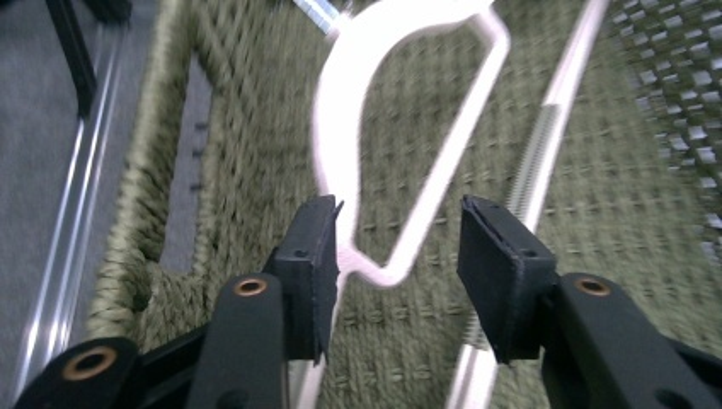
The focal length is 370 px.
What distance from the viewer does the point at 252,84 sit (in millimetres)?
217

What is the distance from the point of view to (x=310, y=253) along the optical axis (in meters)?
0.08

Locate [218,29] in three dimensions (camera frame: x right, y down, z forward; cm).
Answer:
(-6.0, -7.4, 15.5)

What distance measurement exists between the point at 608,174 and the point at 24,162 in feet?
4.60

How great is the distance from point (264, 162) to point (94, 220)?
1.02 m

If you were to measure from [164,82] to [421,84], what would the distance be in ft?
0.58

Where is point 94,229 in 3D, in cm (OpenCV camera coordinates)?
(-71.3, 6.6, 97.9)

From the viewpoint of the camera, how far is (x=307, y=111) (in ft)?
0.78

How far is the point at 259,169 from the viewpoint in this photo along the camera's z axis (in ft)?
0.73

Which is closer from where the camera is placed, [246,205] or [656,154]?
[246,205]

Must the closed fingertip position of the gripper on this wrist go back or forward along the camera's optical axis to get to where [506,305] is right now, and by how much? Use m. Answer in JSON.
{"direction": "back", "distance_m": 0.038}

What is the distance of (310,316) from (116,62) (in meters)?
1.44

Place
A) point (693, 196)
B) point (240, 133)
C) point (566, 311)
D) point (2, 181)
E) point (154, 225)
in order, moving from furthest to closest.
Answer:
point (2, 181)
point (693, 196)
point (240, 133)
point (154, 225)
point (566, 311)

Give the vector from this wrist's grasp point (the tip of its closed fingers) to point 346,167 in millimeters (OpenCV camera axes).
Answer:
(-15, -21, 21)

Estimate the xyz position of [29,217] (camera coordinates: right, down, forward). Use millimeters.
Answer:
(-900, 34, 995)

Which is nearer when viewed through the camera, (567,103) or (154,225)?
(154,225)

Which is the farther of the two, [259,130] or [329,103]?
[259,130]

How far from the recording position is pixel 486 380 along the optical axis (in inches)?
6.93

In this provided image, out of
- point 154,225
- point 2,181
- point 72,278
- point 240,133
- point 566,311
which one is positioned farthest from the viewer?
point 2,181

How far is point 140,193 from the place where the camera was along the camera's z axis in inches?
3.51

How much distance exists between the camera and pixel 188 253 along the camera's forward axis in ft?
0.43

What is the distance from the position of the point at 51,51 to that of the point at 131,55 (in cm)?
27.5

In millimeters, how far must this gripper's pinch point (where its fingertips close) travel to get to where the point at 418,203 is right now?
104

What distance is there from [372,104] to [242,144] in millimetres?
91

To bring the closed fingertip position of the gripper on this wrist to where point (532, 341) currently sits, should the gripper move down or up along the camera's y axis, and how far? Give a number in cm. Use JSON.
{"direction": "down", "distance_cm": 2.1}

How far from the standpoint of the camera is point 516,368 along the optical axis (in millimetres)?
181

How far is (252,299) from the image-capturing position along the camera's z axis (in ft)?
0.22
